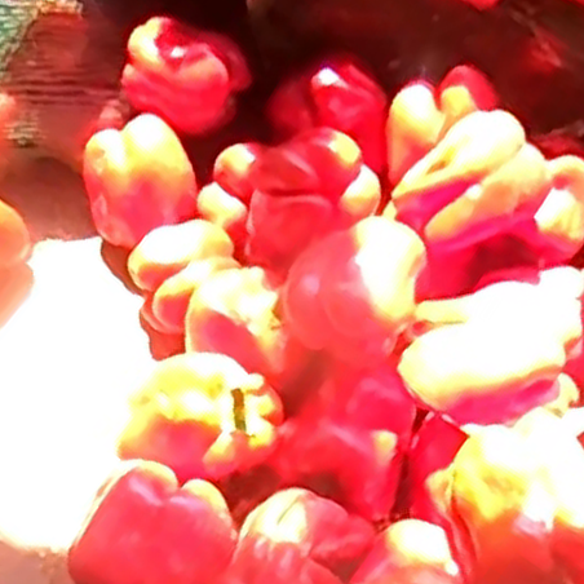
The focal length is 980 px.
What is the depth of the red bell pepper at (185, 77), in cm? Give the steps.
Edge pixels: (132, 31), (244, 91)
Real size ~ 10.5 cm
Size in the image = sqrt((244 - 132)**2 + (91 - 31)**2) = 127 px
Depth = focal length * real size / size in the image = 980 * 10.5 / 127 = 81.0 cm
